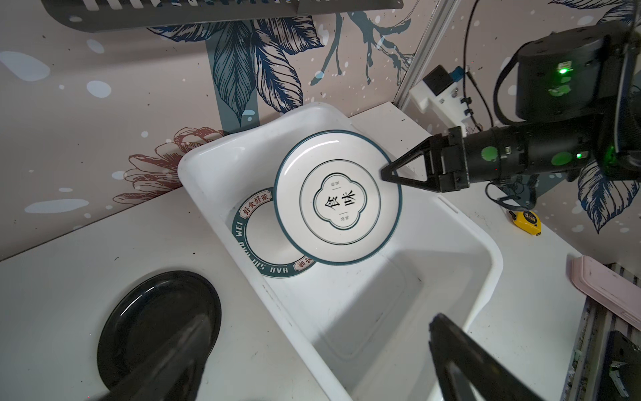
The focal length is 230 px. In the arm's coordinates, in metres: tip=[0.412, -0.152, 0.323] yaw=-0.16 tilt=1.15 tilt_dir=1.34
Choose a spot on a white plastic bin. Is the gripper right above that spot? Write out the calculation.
White plastic bin: at (352, 315)
Going straight down, the gripper lands at: (283, 373)
Gap right in the picture ~ 0.113 m
Gap up in the picture ~ 0.075 m
Picture right, in the arm's axes = (cos(yaw), sin(yaw)) = (cos(-0.16), sin(-0.16)) = (0.987, -0.159)
Picture up, in the arm's axes = (-sin(yaw), cos(yaw)) = (0.159, 0.987)
Move = gap right * picture right + gap up * picture up = 0.113 * (0.987, -0.159) + 0.075 * (0.159, 0.987) = (0.123, 0.056) m
Target = tip + move = (0.412, -0.152) + (0.123, 0.056) = (0.535, -0.096) m
Length of the move = sqrt(0.123**2 + 0.056**2) = 0.135 m
Lined up (within 0.02 m)? 0.135 >= 0.02, so no
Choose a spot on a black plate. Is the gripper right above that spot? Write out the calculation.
Black plate: at (161, 305)
Going straight down, the gripper lands at: (283, 373)
Gap right in the picture ~ -0.191 m
Gap up in the picture ~ 0.078 m
Picture right, in the arm's axes = (cos(yaw), sin(yaw)) = (cos(-0.16), sin(-0.16)) = (0.987, -0.159)
Picture up, in the arm's axes = (-sin(yaw), cos(yaw)) = (0.159, 0.987)
Move = gap right * picture right + gap up * picture up = -0.191 * (0.987, -0.159) + 0.078 * (0.159, 0.987) = (-0.176, 0.107) m
Target = tip + move = (0.412, -0.152) + (-0.176, 0.107) = (0.236, -0.045) m
Length of the move = sqrt((-0.176)**2 + 0.107**2) = 0.206 m
Lined up (within 0.02 m)? 0.206 >= 0.02, so no
